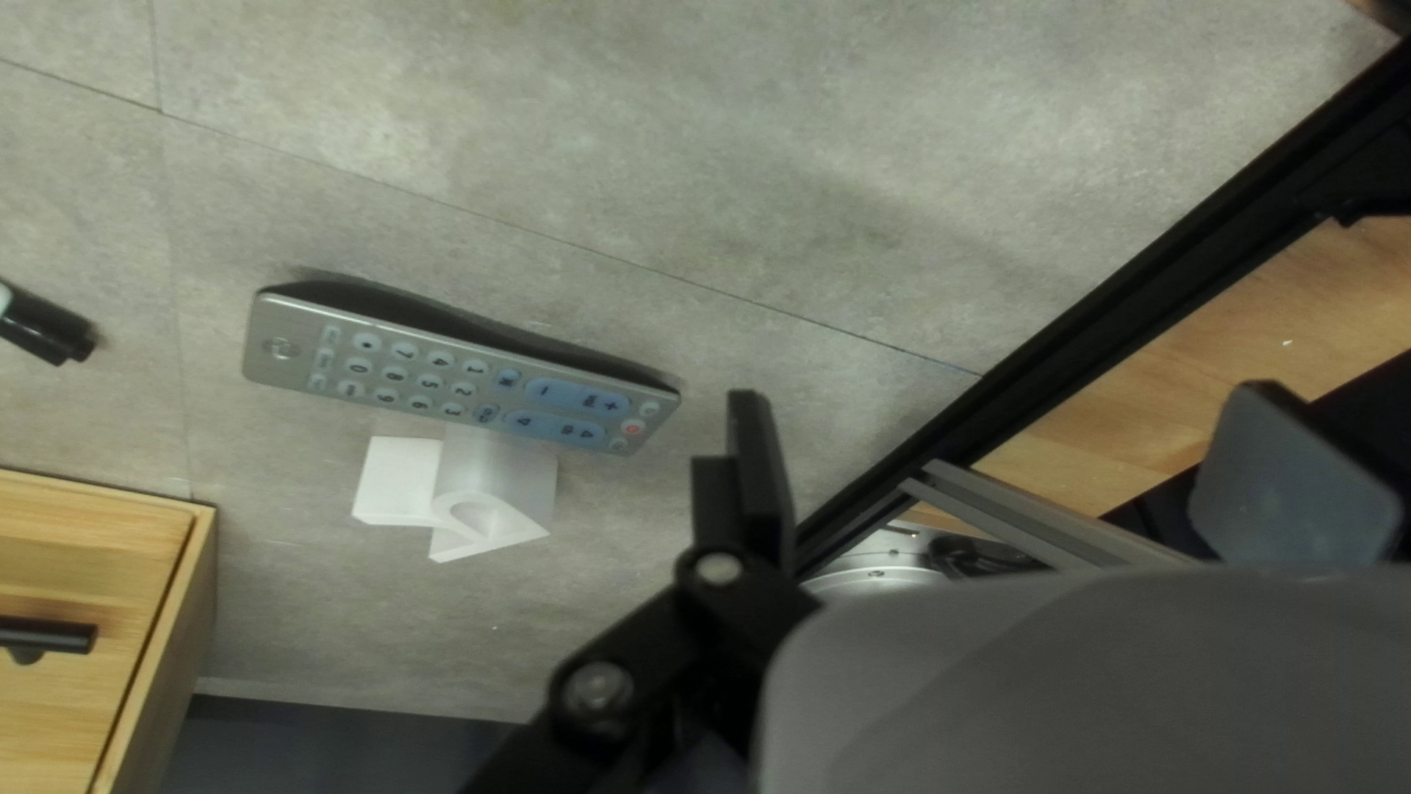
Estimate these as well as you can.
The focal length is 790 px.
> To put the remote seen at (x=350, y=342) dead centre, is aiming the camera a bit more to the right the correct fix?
no
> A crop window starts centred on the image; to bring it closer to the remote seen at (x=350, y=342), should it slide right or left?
left
